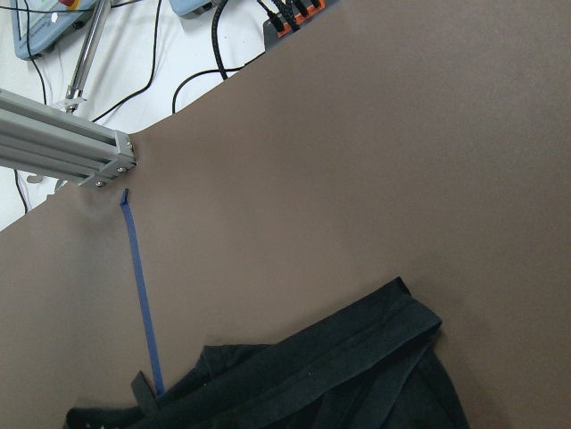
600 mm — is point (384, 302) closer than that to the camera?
Yes

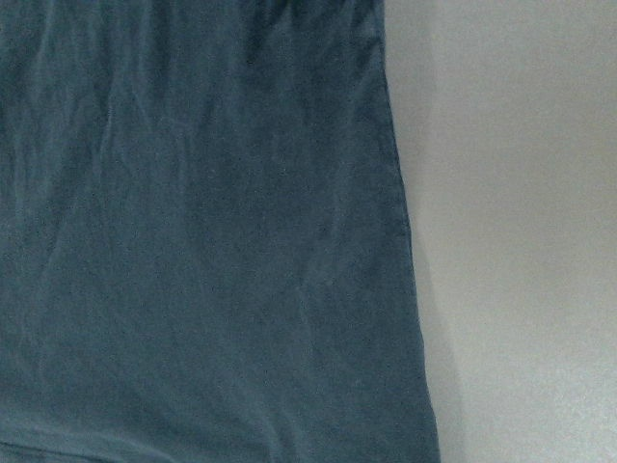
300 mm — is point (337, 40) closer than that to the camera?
Yes

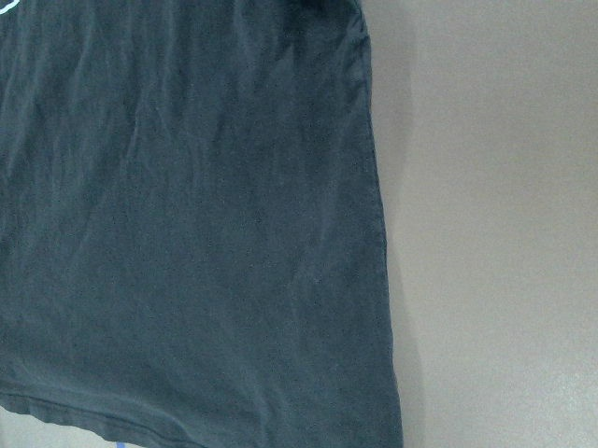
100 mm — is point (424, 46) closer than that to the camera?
No

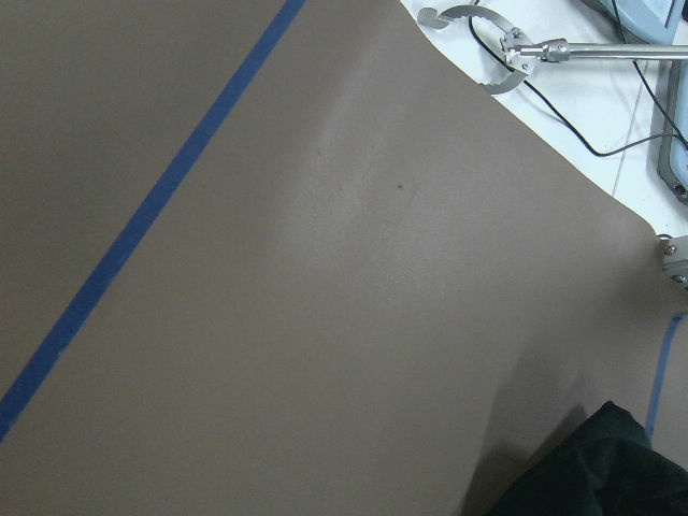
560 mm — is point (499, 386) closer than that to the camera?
Yes

